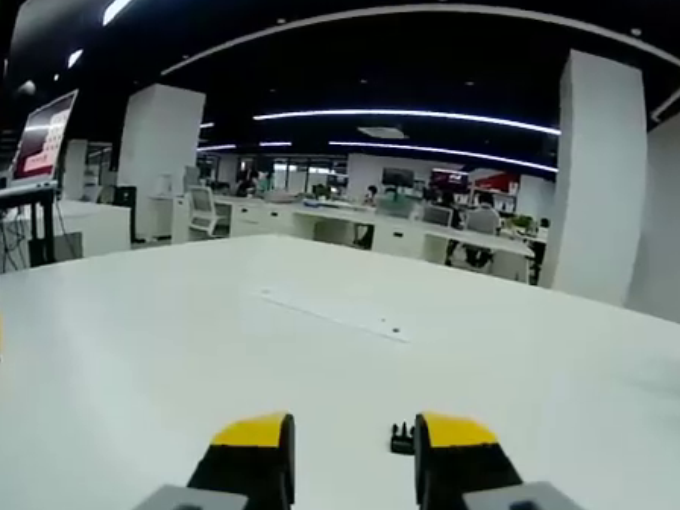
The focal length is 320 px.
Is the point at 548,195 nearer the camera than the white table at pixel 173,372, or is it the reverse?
The white table at pixel 173,372 is closer.
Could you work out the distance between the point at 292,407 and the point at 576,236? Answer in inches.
They're about 103.7 inches apart.
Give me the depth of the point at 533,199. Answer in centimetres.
Depth: 390.9 centimetres.
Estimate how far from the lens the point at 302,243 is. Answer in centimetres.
The point at 302,243 sits about 108.2 centimetres away.
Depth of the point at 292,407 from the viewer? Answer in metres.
Depth: 0.241 metres.
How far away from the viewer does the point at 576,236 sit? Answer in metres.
The point at 576,236 sits about 2.036 metres away.
